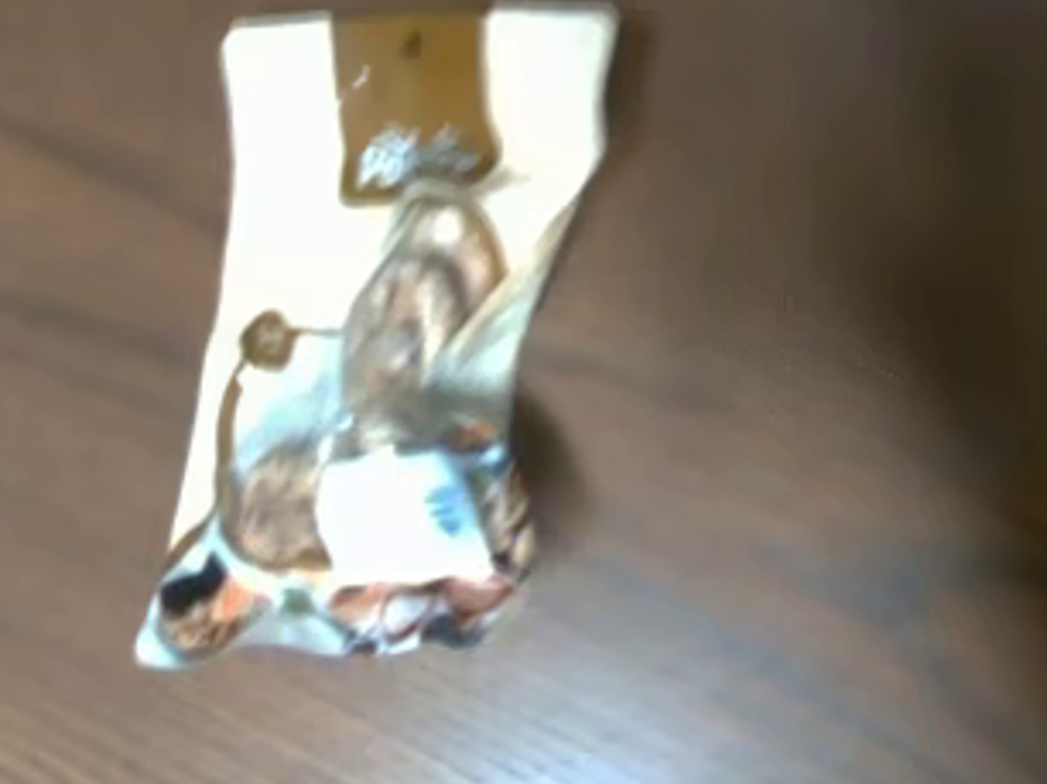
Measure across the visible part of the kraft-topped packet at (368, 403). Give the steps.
Real size ≈ 20.9 cm
Opposite edges: (333, 650), (425, 17)
Size in pixels = √((425 - 333)² + (650 - 17)²) = 640 px
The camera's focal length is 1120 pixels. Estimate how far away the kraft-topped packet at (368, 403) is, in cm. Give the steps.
Distance = focal length · real size / size in pixels = 1120 · 20.9 / 640 = 36.6 cm
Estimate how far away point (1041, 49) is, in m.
0.37
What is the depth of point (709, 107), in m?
0.39
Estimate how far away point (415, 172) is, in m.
0.38
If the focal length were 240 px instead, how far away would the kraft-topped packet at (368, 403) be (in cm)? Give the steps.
Distance = focal length · real size / size in pixels = 240 · 20.9 / 640 = 7.8 cm
